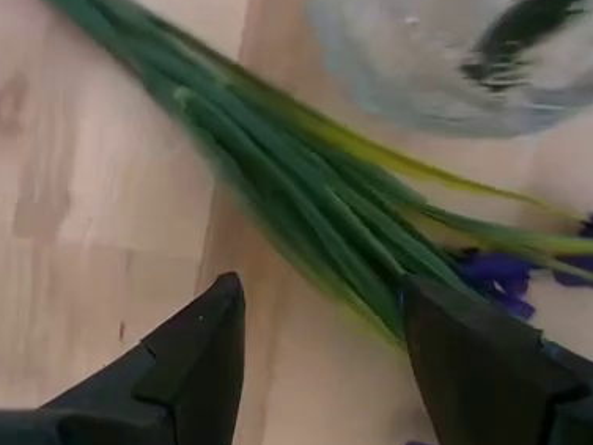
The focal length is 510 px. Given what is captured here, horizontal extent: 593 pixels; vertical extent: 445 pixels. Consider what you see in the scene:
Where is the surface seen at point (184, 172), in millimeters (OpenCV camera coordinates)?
(-31, -14, 139)

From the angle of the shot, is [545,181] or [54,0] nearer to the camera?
[54,0]

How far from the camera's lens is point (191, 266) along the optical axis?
141 millimetres

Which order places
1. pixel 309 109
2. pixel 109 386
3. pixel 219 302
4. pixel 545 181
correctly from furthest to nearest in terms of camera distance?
pixel 545 181 > pixel 309 109 > pixel 219 302 > pixel 109 386

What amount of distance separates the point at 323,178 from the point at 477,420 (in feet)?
0.27

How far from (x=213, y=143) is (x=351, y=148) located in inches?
1.58

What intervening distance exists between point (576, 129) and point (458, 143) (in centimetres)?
4.5

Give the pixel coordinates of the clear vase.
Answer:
[505, 21]

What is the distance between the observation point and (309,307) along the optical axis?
0.15 metres

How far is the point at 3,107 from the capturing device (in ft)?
0.41

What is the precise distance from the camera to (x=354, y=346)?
15.6cm

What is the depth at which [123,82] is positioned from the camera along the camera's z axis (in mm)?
133

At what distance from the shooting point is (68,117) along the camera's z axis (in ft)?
0.42

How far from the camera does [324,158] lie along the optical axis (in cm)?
14.6

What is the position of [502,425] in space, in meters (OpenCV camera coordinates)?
(0.027, 0.027, 0.068)

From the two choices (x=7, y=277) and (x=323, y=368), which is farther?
(x=323, y=368)

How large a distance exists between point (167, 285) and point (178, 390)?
8.2cm

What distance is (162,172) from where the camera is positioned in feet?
0.45
